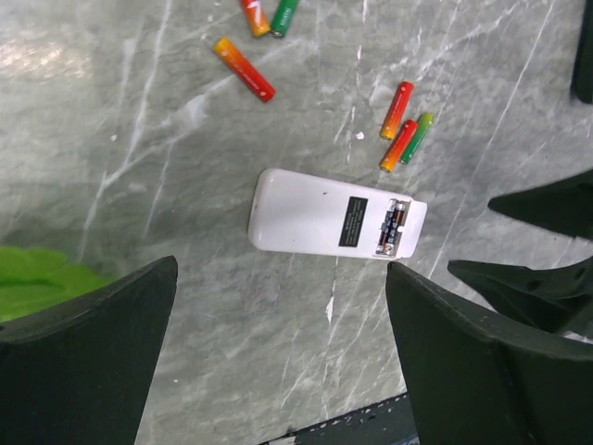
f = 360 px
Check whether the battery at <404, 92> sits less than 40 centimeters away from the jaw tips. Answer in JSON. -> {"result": true}
